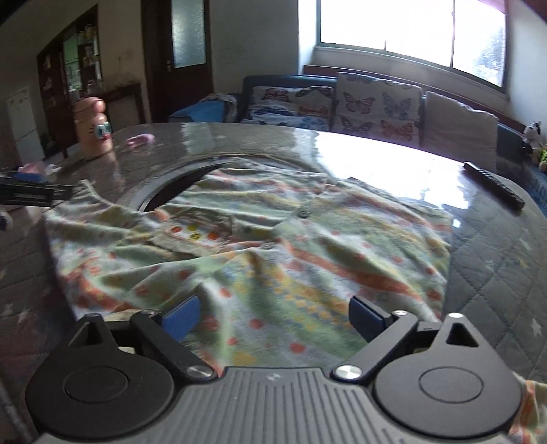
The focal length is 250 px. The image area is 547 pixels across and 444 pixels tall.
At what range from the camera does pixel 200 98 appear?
7.210ft

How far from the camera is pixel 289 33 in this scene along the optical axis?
58.60 inches

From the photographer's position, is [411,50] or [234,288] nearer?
[234,288]

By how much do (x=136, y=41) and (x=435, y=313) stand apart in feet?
10.234

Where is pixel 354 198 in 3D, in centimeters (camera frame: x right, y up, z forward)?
(9.9, 4.8, 29.9)

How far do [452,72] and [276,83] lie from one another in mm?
1744

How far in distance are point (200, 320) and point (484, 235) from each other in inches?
13.69

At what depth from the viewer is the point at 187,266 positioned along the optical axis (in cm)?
19.2

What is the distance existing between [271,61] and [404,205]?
6.357 ft

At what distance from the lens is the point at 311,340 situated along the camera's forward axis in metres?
0.160

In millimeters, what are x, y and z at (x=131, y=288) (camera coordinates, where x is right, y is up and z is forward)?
(-115, -42, 180)

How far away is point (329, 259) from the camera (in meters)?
0.222

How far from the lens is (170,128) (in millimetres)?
609

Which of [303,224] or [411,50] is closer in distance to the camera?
[303,224]

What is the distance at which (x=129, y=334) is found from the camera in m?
0.077

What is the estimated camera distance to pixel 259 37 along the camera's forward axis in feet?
5.104

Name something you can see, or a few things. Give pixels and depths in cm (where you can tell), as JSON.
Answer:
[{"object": "black remote", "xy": [493, 184]}, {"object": "pink cartoon bottle", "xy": [92, 132], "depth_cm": 44.5}, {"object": "small green shirt", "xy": [280, 253], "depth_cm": 22.3}, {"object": "quilted round table", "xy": [495, 266]}, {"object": "sofa", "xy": [341, 102], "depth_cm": 150.7}]

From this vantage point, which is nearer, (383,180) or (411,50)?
(383,180)
